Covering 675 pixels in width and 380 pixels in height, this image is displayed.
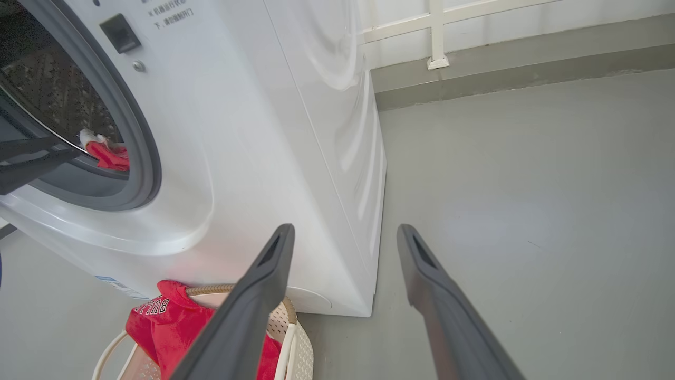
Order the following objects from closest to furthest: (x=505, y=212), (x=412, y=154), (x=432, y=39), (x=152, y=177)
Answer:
(x=152, y=177), (x=505, y=212), (x=412, y=154), (x=432, y=39)

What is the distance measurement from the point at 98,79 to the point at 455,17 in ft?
3.23

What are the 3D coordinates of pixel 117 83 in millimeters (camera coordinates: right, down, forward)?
(-185, -91, 204)

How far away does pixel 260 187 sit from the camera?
235mm

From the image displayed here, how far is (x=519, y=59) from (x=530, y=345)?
2.798 feet

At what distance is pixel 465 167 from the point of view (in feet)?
2.08

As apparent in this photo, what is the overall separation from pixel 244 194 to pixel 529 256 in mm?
472

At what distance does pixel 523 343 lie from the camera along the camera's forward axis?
35.5cm

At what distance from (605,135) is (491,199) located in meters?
0.33

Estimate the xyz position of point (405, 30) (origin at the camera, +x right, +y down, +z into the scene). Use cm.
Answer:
(22.8, -56.2, 87.6)

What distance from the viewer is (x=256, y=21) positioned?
0.16 metres

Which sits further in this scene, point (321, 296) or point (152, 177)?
point (321, 296)

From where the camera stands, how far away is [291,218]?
0.26 meters

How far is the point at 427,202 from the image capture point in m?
0.59

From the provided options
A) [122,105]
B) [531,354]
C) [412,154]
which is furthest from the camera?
[412,154]

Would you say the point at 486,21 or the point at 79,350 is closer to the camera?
the point at 79,350

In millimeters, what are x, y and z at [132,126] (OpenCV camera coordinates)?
(-191, -61, 229)

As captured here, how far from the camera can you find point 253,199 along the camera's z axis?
24.9 cm

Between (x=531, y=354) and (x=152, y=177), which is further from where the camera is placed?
(x=531, y=354)

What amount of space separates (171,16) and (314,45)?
0.458 ft

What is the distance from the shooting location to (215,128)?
0.19 m

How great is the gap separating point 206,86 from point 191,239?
0.24 metres

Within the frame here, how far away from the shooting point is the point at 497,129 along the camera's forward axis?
27.46 inches
